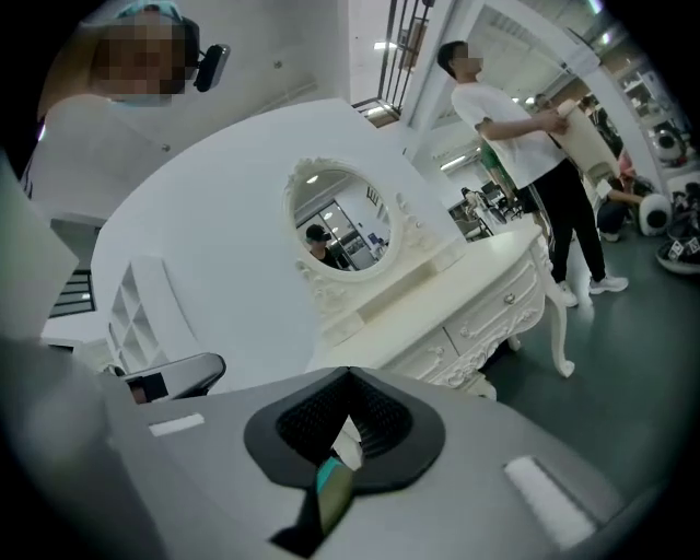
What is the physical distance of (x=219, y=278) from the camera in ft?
2.504

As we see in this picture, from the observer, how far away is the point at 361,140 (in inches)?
28.68

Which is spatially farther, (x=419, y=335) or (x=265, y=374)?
(x=265, y=374)

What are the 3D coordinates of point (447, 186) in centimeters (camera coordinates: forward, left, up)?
(336.6, -237.9, 239.2)

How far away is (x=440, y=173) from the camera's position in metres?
3.374

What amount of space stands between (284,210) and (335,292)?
18.46 inches

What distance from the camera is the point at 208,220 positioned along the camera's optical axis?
0.753 metres

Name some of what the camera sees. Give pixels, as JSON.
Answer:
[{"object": "oval carved-frame mirror", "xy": [341, 223]}]

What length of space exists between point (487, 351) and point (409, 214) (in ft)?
2.096

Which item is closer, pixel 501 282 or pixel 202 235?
pixel 501 282

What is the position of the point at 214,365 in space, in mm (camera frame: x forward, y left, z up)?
(123, 131, -79)

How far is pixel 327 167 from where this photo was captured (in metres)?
0.726

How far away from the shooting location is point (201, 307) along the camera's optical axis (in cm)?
77.0

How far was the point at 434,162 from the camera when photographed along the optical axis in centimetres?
335.7

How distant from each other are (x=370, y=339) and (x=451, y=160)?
16.924 ft

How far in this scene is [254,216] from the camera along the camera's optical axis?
2.460 feet

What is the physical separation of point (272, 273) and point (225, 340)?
487 millimetres

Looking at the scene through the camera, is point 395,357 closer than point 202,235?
Yes
